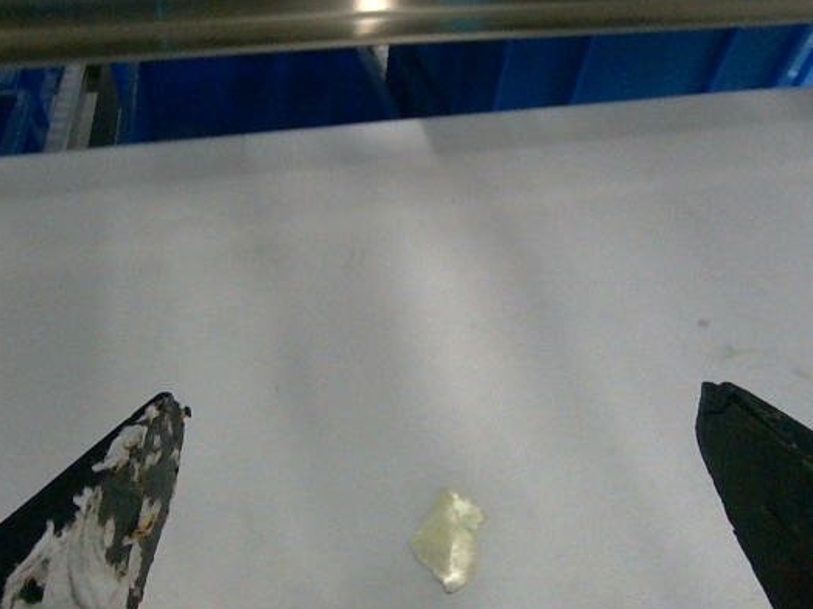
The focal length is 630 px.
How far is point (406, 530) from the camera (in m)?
0.24
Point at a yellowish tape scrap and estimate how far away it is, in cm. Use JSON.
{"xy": [448, 538], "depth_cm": 24.1}
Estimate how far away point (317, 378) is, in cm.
27.9
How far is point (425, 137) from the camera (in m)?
0.38
